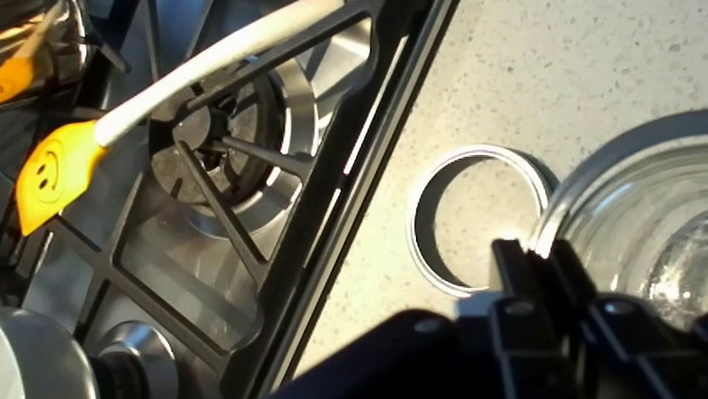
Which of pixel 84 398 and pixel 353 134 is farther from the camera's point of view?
pixel 84 398

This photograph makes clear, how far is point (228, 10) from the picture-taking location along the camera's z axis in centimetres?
47.1

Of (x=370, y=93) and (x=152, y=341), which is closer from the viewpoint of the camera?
(x=370, y=93)

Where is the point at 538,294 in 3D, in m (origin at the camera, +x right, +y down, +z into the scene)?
(0.040, 0.021, 0.136)

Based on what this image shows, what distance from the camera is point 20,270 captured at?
57.0cm

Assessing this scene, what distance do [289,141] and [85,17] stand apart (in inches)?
7.22

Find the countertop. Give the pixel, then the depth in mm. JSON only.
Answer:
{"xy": [670, 37], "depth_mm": 318}

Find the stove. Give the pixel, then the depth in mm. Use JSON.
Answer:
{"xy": [198, 285], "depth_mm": 522}

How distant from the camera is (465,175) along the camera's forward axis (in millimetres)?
371

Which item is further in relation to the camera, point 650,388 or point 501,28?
point 501,28

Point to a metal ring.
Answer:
(417, 224)

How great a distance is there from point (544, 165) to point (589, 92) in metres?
0.045

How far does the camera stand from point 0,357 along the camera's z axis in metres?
0.500

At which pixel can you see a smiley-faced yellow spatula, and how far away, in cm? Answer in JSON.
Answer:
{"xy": [151, 103], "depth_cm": 45.6}

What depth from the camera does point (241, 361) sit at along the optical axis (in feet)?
1.313

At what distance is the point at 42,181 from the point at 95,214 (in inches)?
1.89

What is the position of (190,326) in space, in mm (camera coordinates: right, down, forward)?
(-105, 83, 425)

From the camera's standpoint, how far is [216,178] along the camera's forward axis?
1.552ft

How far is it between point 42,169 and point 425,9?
0.326 meters

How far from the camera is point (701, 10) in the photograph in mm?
311

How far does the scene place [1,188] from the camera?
0.574 meters
